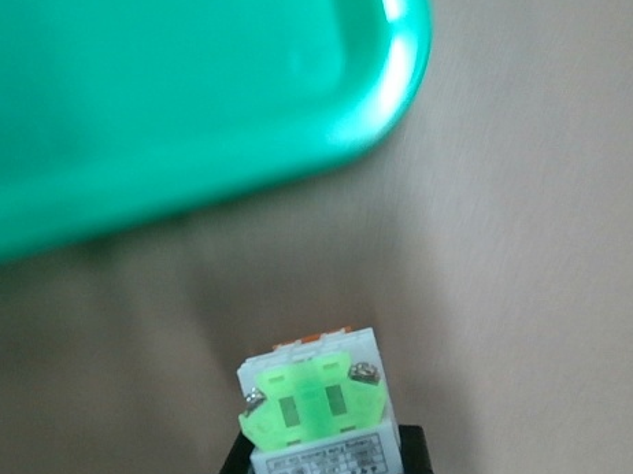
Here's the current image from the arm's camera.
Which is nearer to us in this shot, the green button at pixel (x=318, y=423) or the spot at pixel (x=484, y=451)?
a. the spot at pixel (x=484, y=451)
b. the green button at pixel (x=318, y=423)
b
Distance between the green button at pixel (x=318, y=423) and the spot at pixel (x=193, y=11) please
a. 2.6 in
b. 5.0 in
b
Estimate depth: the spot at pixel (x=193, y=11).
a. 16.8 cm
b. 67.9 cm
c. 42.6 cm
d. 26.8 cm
a
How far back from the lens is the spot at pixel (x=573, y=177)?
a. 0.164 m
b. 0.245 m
a
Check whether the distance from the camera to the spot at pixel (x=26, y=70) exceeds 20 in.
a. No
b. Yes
a
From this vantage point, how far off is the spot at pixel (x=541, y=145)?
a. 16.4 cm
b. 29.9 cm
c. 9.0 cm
a
